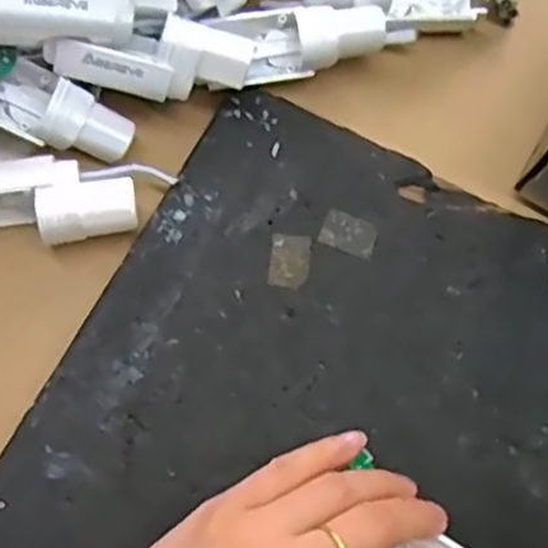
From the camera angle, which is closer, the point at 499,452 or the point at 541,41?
the point at 499,452

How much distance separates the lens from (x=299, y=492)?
28.4 centimetres

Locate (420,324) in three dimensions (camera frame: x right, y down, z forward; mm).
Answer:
(64, 22, 350)

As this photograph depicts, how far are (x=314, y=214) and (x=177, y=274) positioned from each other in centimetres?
7.0

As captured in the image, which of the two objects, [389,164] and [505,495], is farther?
[389,164]

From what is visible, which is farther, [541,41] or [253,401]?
[541,41]

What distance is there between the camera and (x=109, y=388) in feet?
1.094

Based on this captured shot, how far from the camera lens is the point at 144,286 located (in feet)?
1.136

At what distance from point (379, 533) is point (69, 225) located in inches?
7.04

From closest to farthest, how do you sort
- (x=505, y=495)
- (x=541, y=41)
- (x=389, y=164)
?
1. (x=505, y=495)
2. (x=389, y=164)
3. (x=541, y=41)

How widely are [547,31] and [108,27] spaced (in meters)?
0.235

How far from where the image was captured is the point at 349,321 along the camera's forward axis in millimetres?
348

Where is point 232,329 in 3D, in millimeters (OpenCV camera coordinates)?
(-19, 24, 345)

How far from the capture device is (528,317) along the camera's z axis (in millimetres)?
355

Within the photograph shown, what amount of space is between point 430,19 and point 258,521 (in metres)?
0.261

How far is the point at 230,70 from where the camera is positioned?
0.350 m

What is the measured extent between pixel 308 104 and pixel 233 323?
0.119 meters

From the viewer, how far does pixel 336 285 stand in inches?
13.91

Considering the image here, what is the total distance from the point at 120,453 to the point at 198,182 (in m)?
0.126

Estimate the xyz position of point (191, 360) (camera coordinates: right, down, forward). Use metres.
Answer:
(-0.036, 0.037, 0.341)

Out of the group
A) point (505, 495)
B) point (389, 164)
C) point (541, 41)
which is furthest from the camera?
point (541, 41)

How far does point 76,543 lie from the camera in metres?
0.316

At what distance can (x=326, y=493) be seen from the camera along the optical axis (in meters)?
0.284
